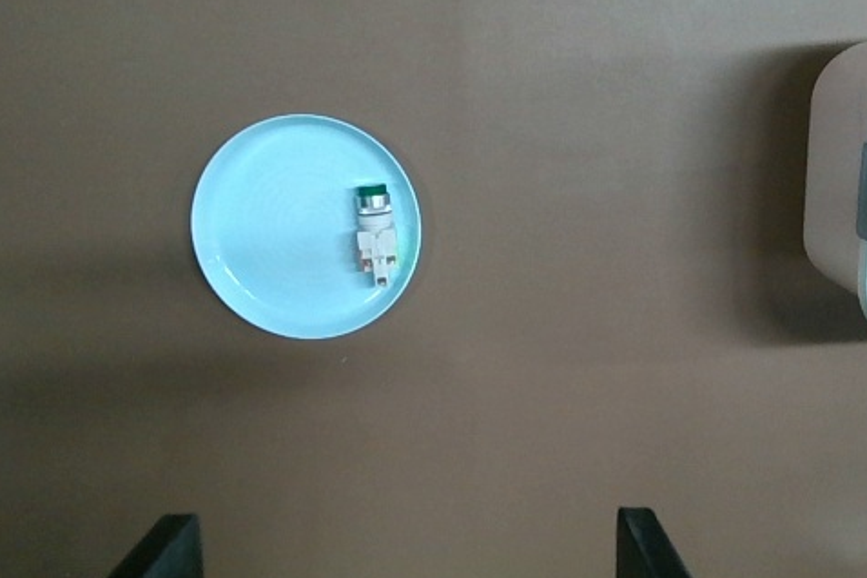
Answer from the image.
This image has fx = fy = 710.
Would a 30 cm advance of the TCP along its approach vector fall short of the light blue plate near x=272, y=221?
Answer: Yes
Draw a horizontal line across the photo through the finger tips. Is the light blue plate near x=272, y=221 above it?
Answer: Yes
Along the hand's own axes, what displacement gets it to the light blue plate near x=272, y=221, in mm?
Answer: left 143, up 58, forward 422
